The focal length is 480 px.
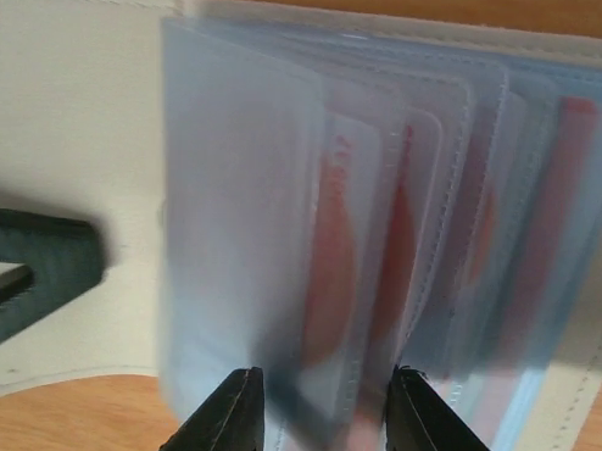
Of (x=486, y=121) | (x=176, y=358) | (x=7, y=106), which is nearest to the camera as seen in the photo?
(x=486, y=121)

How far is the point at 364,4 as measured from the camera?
0.089 meters

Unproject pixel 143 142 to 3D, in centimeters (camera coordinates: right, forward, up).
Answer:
(-3.7, 11.4, 2.0)

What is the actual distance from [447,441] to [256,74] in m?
0.074

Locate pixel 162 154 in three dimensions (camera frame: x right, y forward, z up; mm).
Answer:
(-33, 115, 17)

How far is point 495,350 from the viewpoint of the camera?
0.105m

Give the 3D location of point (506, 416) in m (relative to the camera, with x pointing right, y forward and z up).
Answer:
(0.049, 0.112, -0.046)

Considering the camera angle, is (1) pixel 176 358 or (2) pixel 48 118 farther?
(1) pixel 176 358

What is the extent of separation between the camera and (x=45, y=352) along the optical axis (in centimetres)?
13.1

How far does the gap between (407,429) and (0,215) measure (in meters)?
0.097

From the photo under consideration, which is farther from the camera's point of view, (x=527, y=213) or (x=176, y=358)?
(x=176, y=358)

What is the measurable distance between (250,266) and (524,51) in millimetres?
70

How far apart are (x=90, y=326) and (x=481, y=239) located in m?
0.104

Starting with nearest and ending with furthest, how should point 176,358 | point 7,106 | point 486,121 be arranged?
point 486,121 < point 7,106 < point 176,358

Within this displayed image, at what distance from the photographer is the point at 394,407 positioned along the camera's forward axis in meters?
0.086

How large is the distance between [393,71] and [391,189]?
0.073 feet

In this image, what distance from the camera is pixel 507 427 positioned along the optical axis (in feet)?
0.371

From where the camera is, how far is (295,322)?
0.103m

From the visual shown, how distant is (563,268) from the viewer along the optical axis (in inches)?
3.77

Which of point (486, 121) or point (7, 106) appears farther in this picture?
point (7, 106)

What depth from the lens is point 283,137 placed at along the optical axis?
0.314ft

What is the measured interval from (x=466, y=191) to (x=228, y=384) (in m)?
0.056

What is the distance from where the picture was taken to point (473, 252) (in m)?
0.096
